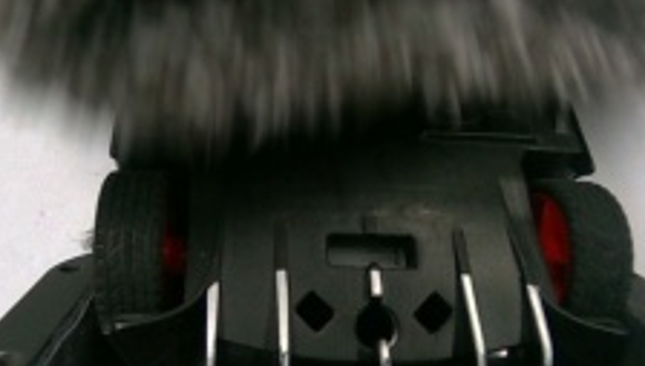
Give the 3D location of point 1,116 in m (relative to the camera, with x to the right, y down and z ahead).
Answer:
(-0.068, -0.014, 0.130)

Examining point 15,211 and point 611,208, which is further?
point 15,211

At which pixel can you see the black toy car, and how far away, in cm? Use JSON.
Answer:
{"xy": [355, 329], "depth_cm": 6.6}

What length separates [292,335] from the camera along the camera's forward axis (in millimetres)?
64

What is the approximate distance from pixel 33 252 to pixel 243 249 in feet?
0.209

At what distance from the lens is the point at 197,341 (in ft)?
0.216

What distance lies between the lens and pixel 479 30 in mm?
70

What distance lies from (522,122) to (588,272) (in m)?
0.021

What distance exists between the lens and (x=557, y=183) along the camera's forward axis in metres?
0.080

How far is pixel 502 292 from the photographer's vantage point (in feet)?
0.227

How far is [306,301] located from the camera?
67 millimetres

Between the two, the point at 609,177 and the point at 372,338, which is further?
the point at 609,177

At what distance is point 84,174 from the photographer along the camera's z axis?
123 mm

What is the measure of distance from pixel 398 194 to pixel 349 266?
0.036 ft

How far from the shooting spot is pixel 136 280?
6.9 cm

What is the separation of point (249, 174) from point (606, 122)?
3.60 inches

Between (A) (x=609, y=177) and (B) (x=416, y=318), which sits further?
(A) (x=609, y=177)

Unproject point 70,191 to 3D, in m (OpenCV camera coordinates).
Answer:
(-0.050, 0.002, 0.120)
